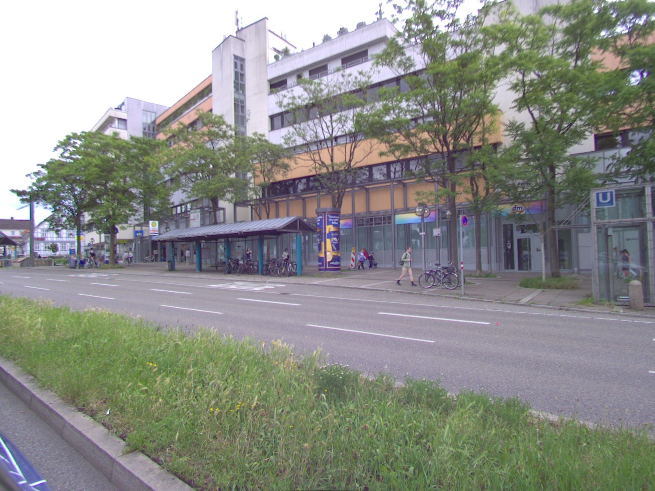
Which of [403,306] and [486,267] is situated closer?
[403,306]

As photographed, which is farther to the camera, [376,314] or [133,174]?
[133,174]

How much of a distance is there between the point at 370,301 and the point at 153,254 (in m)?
46.4

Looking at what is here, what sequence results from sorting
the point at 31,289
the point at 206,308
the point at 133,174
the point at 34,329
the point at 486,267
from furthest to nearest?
the point at 133,174, the point at 486,267, the point at 31,289, the point at 206,308, the point at 34,329

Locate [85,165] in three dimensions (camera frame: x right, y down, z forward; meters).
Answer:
(-20.84, -6.74, 35.19)

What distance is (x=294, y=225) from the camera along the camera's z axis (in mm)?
27192

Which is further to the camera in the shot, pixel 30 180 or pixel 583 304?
pixel 30 180

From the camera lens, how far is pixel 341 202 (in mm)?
28969

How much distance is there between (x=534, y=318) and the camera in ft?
34.0

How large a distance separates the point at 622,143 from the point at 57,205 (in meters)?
50.8

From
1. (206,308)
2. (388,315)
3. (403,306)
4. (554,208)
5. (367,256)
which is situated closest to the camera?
(388,315)

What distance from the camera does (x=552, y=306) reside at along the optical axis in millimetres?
12331

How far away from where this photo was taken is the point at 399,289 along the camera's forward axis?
59.1 ft

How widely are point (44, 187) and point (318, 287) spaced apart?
35.5 m

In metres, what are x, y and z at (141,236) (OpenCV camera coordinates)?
(-24.15, -1.16, 53.03)

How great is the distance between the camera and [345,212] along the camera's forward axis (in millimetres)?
34949

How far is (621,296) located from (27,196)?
48.6m

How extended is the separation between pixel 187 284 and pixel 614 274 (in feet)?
67.0

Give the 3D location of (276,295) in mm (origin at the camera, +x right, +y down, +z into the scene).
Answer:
(-2186, 2073, 17596)

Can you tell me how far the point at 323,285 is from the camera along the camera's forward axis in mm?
20699

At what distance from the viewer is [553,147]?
57.9 ft

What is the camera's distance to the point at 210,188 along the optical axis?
28.8 meters

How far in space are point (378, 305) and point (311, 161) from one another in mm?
18668
